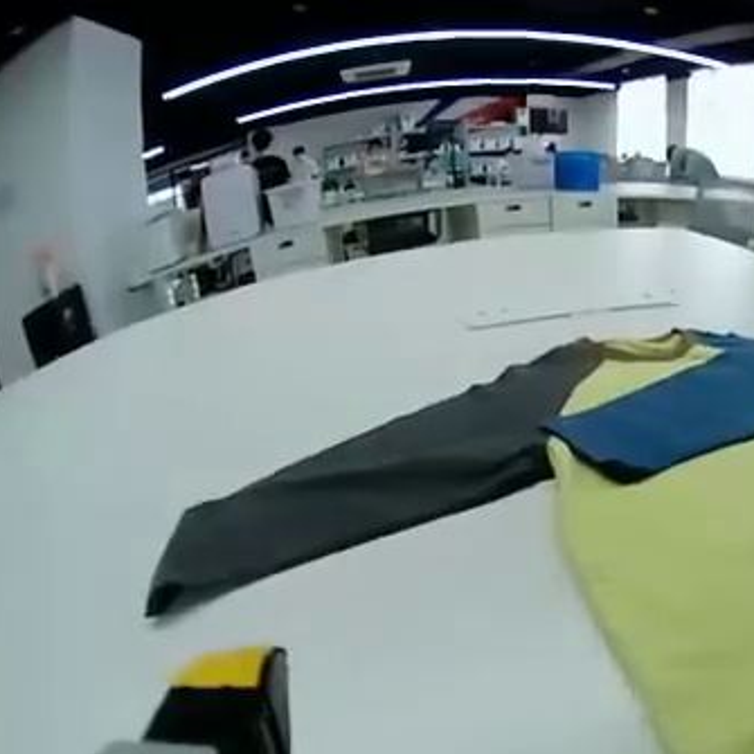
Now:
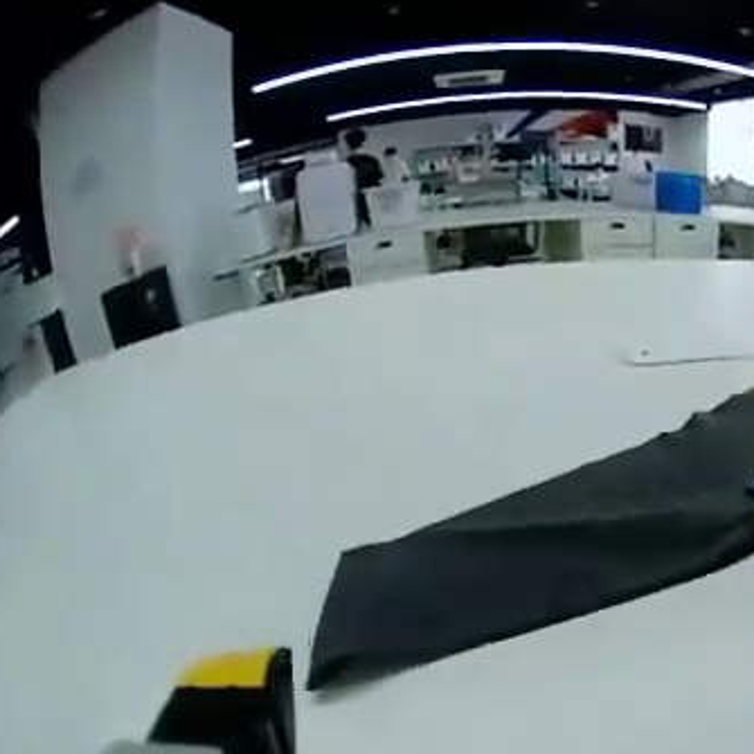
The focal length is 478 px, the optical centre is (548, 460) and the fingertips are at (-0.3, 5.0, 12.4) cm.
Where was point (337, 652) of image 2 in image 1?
[166, 582]
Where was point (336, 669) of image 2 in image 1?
[169, 597]
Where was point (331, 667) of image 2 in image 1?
[164, 595]
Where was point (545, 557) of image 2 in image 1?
[341, 497]
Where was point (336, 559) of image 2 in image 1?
[182, 516]
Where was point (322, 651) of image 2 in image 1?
[156, 583]
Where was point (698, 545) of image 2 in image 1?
[478, 479]
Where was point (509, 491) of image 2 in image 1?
[327, 447]
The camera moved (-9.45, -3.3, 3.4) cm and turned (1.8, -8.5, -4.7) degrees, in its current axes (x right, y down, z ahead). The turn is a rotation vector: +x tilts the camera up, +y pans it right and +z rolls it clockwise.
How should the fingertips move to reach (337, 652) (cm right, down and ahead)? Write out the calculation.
In image 1: (166, 582)
Lens distortion: significant, but it mostly cancels in the depth
Corrected for the turn = (166, 582) rotated by (-1.8, 8.5, 4.7) degrees = (260, 559)
Shift in y = 559 - 652 = -93 px
Pixels from centre = 559 - 460 = 99 px
Depth = (focal length * move down - pixels from centre * move ahead) / shift = (478 * (-3.3) - 99 * 3.4) / (-93) = (-1577.4 - 336.6) / (-93) = -1914 / (-93) = 20.6 cm
Right of the camera ~ -10.5 cm
Down from the camera ~ 9.5 cm
From the fingertips = (right, down, depth) - fingertips = (-10.5, 9.5, 20.6) - (-0.3, 5.0, 12.4) = (-10.2, 4.5, 8.2) cm
Is that point where the fingertips would close? no
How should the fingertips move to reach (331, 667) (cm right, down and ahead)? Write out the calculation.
In image 1: (164, 595)
Lens distortion: significant, but it mostly cancels in the depth
Corrected for the turn = (164, 595) rotated by (-1.8, 8.5, 4.7) degrees = (257, 571)
Shift in y = 571 - 667 = -96 px
Pixels from centre = 571 - 460 = 111 px
Depth = (focal length * move down - pixels from centre * move ahead) / shift = (478 * (-3.3) - 111 * 3.4) / (-96) = (-1577.4 - 377.4) / (-96) = -1954.8 / (-96) = 20.4 cm
Right of the camera ~ -10.8 cm
Down from the camera ~ 10.3 cm
From the fingertips = (right, down, depth) - fingertips = (-10.8, 10.3, 20.4) - (-0.3, 5.0, 12.4) = (-10.5, 5.3, 8.0) cm
Is that point where the fingertips would close? no
